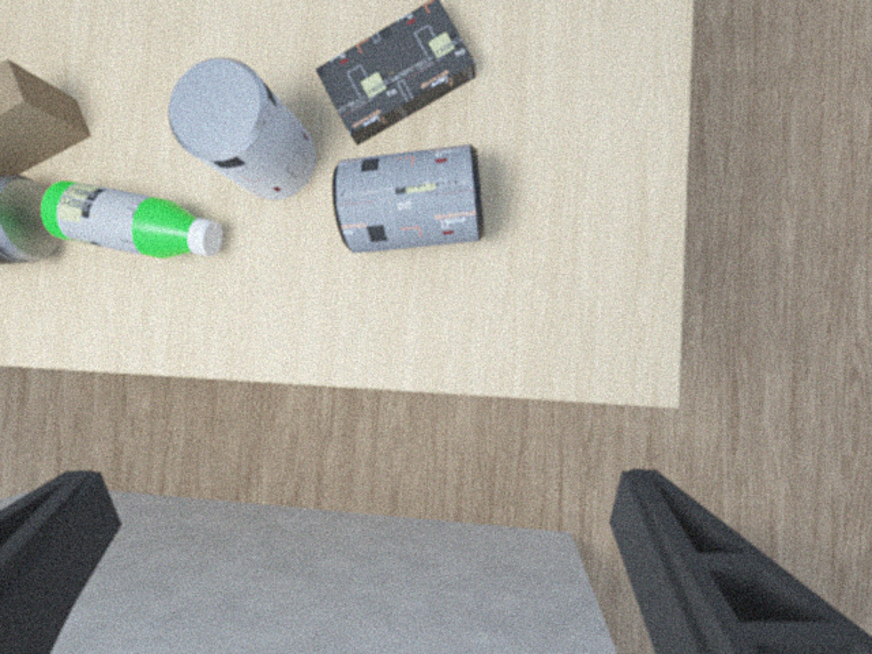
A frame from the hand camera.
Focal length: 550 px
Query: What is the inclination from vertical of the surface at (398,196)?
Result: 80 degrees
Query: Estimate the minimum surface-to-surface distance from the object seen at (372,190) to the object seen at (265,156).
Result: 0.036 m
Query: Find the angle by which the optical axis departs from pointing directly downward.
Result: 7 degrees
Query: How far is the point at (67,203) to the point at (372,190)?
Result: 0.265 m
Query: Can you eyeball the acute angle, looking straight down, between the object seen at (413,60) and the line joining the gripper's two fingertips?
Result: 28 degrees
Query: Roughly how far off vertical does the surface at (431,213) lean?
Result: 57 degrees
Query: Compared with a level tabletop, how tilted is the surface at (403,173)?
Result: 16 degrees
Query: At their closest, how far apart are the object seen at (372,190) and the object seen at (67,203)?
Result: 0.115 m
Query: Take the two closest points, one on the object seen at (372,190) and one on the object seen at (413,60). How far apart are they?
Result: 0.028 m
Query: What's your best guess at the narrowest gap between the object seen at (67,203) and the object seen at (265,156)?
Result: 0.037 m
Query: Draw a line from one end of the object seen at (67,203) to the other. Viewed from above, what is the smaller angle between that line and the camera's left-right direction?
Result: 12 degrees
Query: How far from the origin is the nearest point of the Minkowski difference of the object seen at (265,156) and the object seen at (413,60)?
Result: 0.032 m
